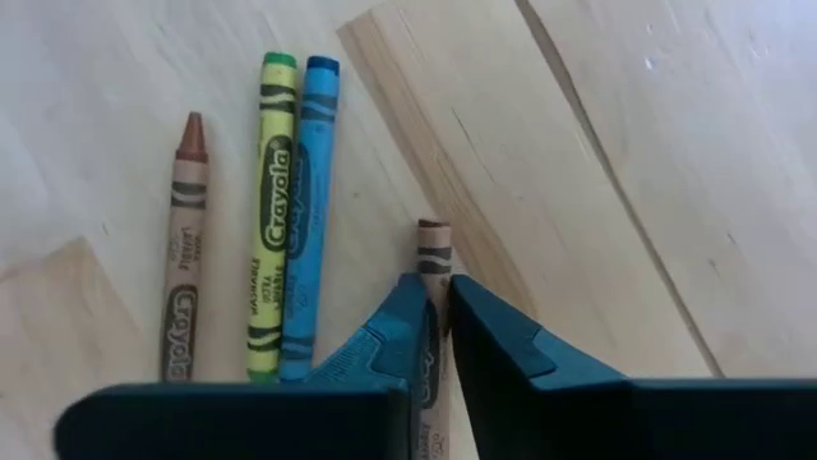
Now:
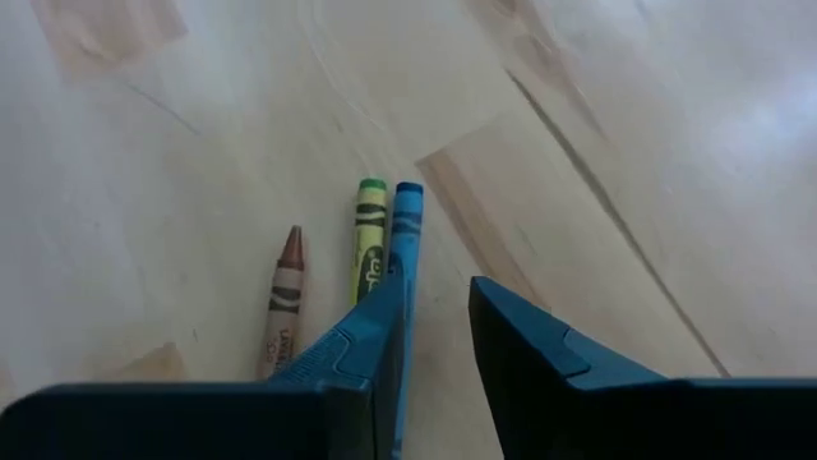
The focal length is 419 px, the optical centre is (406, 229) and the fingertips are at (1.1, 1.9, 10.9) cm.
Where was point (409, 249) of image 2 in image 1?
[317, 139]
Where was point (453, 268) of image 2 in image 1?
[374, 157]
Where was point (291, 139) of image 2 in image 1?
out of view
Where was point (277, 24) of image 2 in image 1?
out of view
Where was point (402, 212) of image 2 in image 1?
[312, 94]
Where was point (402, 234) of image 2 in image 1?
[311, 121]
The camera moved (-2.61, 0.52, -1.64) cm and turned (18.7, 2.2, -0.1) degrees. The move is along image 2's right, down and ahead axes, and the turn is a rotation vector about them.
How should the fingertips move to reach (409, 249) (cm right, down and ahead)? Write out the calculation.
In image 1: (317, 139)
Lens distortion: small
Without the rotation = (317, 139) rotated by (-18.7, -2.2, 0.1) degrees = (302, 277)
Disparity in x = 302 − 409 = -107 px
Pixels from centre = 302 − 406 = -104 px
Depth = (focal length × move right − pixels from centre × move ahead) / disparity = (419 × (-2.61) − (-104) × (-1.64)) / (-107) = (-1093.59 − 170.56) / (-107) = -1264.15 / (-107) = 11.8 cm
Right of the camera = (x − centre x) × depth / focal length = (409 − 406) × 11.8 / 419 = 0.1 cm
Down from the camera = (y − centre y) × depth / focal length = (249 − 229) × 11.8 / 419 = 0.6 cm
From the fingertips = (right, down, depth) − fingertips = (0.1, 0.6, 11.8) − (1.1, 1.9, 10.9) = (-1.0, -1.3, 0.9) cm
If I closed now, would that point be between the fingertips? maybe
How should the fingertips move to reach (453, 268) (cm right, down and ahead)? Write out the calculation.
In image 1: (374, 157)
Lens distortion: small
Without the rotation = (374, 157) rotated by (-18.7, -2.2, 0.1) degrees = (358, 295)
Disparity in x = 358 − 453 = -95 px
Pixels from centre = 358 − 406 = -48 px
Depth = (focal length × move right − pixels from centre × move ahead) / disparity = (419 × (-2.61) − (-48) × (-1.64)) / (-95) = (-1093.59 − 78.72) / (-95) = -1172.31 / (-95) = 12.3 cm
Right of the camera = (x − centre x) × depth / focal length = (453 − 406) × 12.3 / 419 = 1.4 cm
Down from the camera = (y − centre y) × depth / focal length = (268 − 229) × 12.3 / 419 = 1.1 cm
From the fingertips = (right, down, depth) − fingertips = (1.4, 1.1, 12.3) − (1.1, 1.9, 10.9) = (0.3, -0.8, 1.4) cm
If I closed now, would that point be between the fingertips? no
